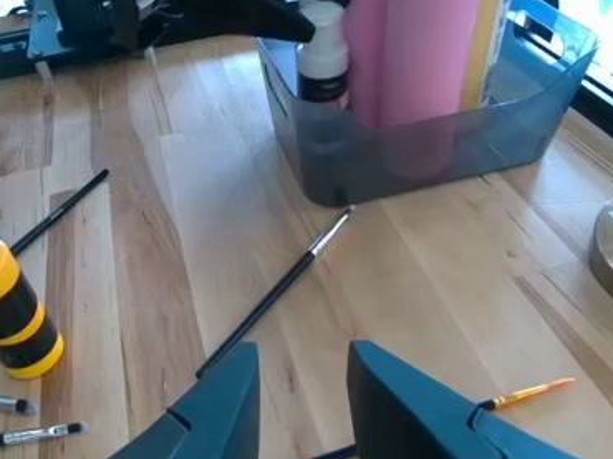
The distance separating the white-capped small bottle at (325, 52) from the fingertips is 11 in.
